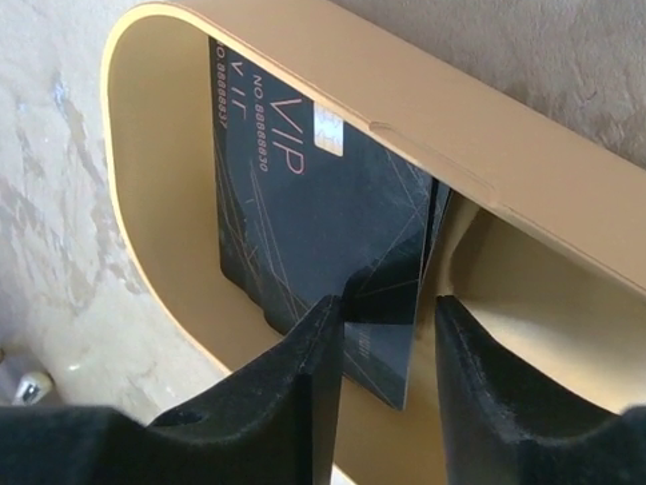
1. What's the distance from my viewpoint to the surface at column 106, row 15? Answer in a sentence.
I'd say 221 mm.
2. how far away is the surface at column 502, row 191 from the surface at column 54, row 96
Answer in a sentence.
I get 250 mm.
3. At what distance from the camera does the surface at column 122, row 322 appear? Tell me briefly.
Roughly 349 mm.
